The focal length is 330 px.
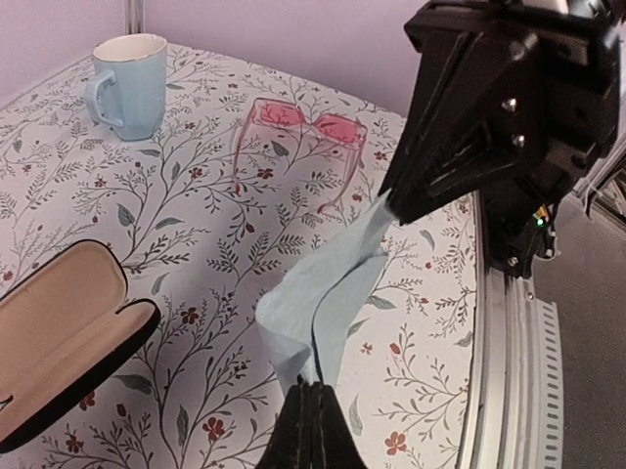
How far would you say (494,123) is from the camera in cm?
12.1

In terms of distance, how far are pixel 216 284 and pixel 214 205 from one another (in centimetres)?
8.8

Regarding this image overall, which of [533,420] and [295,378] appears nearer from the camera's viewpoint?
[295,378]

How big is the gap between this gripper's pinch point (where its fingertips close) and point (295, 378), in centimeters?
1.0

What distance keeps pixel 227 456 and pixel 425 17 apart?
277 mm

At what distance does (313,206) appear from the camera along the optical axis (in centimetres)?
34.3

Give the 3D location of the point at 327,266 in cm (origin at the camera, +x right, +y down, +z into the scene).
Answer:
(0.6, 1.3, 12.0)

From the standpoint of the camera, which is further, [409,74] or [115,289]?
[409,74]

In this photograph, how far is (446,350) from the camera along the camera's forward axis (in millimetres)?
266

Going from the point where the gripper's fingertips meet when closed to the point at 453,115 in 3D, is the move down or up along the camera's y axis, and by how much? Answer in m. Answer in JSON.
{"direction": "up", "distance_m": 0.093}

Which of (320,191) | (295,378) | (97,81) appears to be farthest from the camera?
(320,191)

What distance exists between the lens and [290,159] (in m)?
0.383

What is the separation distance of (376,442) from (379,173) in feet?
0.987

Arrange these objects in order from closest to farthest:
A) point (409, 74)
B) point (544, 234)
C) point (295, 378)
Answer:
point (295, 378)
point (544, 234)
point (409, 74)

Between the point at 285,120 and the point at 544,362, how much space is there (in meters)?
0.431

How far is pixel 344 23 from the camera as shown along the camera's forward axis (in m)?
0.482

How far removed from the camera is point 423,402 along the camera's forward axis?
0.762 ft

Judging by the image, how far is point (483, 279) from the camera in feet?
1.076

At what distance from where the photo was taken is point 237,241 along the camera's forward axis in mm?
294

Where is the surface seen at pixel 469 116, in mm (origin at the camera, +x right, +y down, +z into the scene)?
(56, -40, 104)

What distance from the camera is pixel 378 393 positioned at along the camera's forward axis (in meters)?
0.232

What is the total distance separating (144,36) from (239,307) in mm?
315

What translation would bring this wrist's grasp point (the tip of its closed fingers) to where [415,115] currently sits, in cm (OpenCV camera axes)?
(4.1, -9.6, 2.7)

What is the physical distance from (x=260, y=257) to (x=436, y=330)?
0.172m

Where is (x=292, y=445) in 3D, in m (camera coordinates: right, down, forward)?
(-0.004, 0.047, 0.063)

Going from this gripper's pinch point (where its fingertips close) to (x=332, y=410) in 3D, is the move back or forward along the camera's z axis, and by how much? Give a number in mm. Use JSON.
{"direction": "back", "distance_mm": 17}
